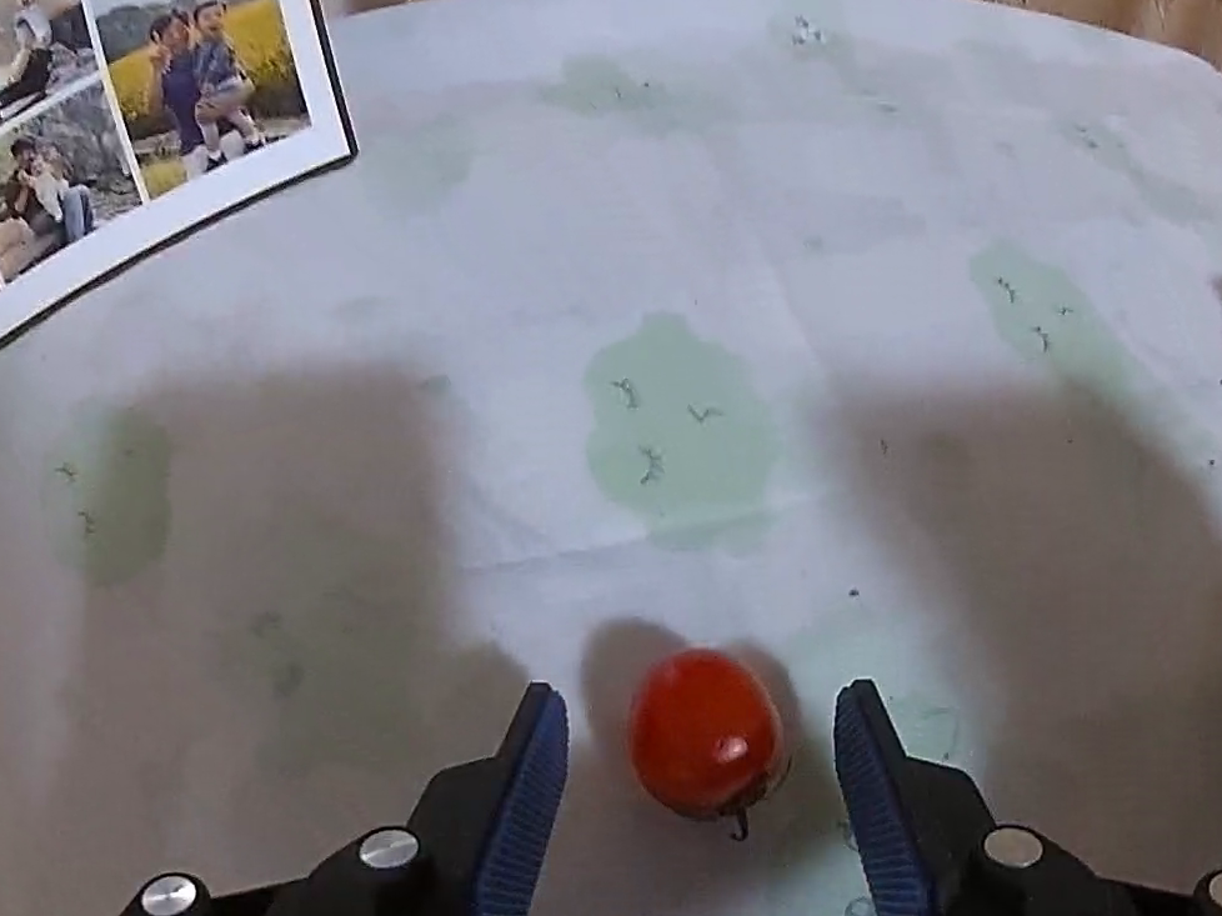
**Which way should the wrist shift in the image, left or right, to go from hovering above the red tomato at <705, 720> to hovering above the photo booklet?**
Left.

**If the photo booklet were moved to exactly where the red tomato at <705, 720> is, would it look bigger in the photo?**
Yes.

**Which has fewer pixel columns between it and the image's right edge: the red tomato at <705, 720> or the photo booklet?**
The red tomato.

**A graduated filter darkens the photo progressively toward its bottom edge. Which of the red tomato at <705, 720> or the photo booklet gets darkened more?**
The red tomato.

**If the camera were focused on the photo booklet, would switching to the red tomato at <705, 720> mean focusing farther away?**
No.

